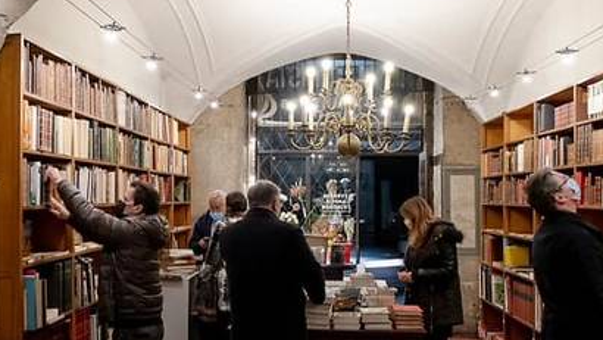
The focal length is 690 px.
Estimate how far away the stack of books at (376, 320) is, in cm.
409.0
